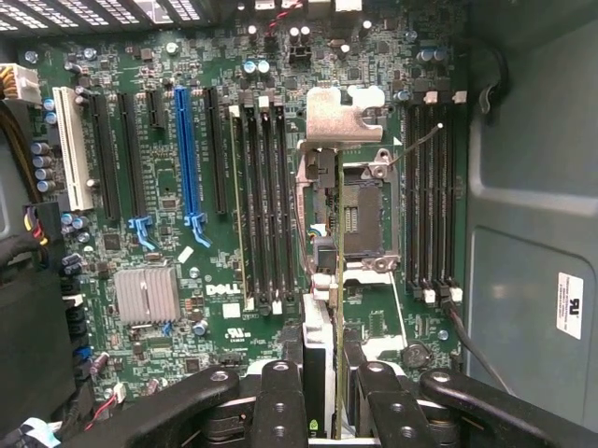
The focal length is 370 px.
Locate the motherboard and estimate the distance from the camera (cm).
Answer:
(215, 270), 28.7 cm

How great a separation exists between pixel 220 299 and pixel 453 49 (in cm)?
25.5

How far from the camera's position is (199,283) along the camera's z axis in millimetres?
288

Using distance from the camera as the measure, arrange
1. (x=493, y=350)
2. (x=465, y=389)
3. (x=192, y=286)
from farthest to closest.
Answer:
(x=192, y=286)
(x=493, y=350)
(x=465, y=389)

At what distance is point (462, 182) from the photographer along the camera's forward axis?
277 mm

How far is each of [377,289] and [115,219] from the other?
20.8 centimetres

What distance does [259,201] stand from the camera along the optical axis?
0.271 m

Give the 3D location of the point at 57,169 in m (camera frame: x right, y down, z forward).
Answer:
(-0.180, -0.044, 0.272)

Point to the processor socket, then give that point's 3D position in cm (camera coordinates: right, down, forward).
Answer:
[360, 218], at (4.7, -0.7, 27.9)

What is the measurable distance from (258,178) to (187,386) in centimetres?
19.0

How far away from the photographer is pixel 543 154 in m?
0.200

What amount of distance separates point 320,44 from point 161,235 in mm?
184

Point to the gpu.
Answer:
[334,308]

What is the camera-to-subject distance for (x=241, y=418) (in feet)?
0.318

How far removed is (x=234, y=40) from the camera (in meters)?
0.259

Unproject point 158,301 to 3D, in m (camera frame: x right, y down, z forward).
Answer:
(-0.107, 0.055, 0.280)

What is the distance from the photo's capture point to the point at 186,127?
0.258m

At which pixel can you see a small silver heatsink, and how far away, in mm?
(147, 295), 281 mm

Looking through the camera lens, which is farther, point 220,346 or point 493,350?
point 220,346

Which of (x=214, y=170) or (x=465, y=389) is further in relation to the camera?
(x=214, y=170)

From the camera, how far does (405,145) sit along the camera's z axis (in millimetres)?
273
